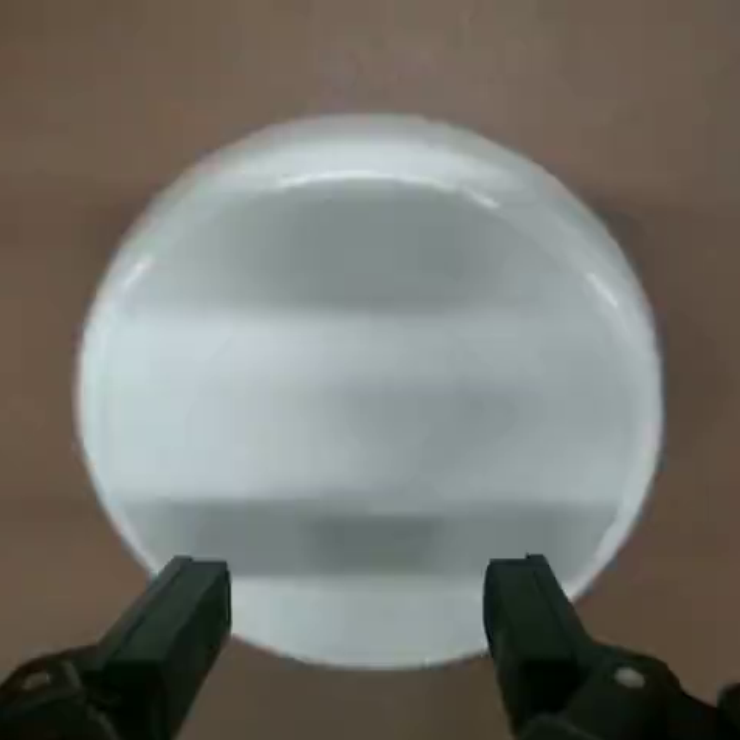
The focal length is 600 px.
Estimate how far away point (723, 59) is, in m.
0.157
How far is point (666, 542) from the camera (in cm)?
20.7
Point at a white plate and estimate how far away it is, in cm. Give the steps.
Position in the image: (373, 388)
Opposite edges: (76, 391), (661, 391)
Apparent size = 661 - 76 = 585 px
True size ≈ 16.4 cm
Distance from the camera = focal length * true size / apparent size = 600 * 16.4 / 585 = 16.8 cm
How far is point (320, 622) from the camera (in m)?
0.191
